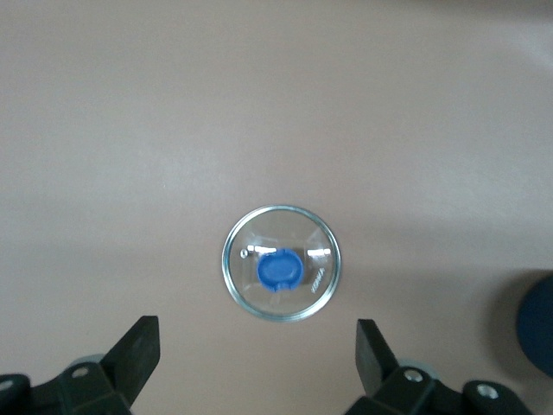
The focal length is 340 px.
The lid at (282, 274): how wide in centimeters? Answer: ~17.2 cm
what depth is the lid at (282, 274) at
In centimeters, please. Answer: ~44.4 cm
